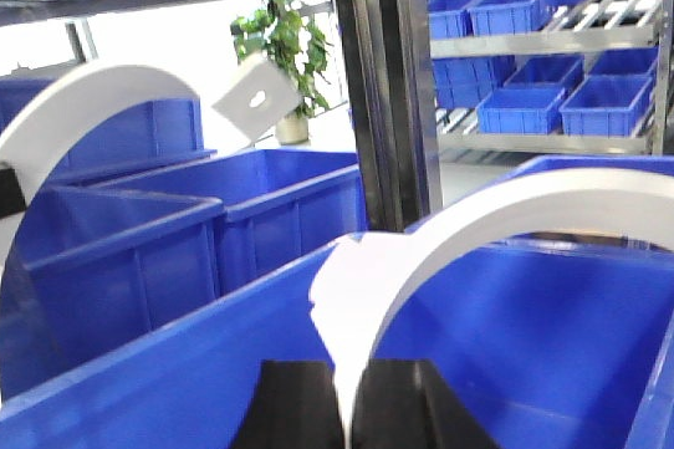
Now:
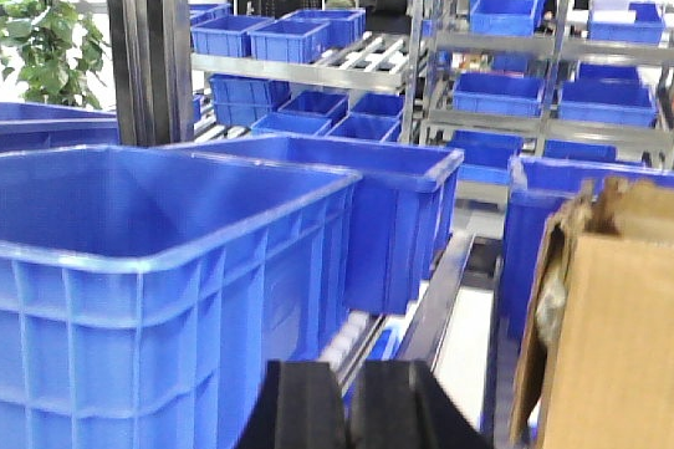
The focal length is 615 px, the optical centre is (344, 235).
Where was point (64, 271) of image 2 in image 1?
out of view
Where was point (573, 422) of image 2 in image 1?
out of view
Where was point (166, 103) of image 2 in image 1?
[407, 146]
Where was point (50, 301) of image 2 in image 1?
out of view
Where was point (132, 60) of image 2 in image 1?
[371, 103]
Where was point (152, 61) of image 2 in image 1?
[390, 103]
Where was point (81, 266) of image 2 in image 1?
out of view
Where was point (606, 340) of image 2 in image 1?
out of view
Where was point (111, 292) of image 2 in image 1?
out of view
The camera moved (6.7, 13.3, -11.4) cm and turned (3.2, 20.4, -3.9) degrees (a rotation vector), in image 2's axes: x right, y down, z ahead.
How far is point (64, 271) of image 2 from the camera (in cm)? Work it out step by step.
In image 1: out of view, so can't triangulate
Depth by eye ≈ 31.5 cm
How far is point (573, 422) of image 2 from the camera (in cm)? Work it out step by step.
In image 1: out of view, so can't triangulate
Depth by eye ≈ 39.4 cm
